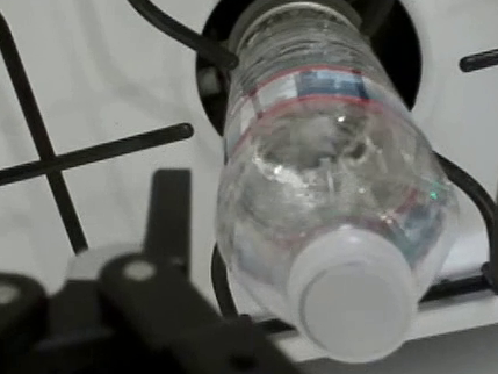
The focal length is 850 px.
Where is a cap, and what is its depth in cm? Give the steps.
Location: (351, 281)
Edge pixels: (330, 356), (372, 231)
Span in pixels = sqrt((372 - 330)^2 + (356 - 231)^2) = 132 px
Actual span ≈ 3.0 cm
Depth = focal length * actual span / span in pixels = 850 * 3.0 / 132 = 19.3 cm
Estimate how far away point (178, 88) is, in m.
0.39
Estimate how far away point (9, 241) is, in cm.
42.6
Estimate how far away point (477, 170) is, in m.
0.38
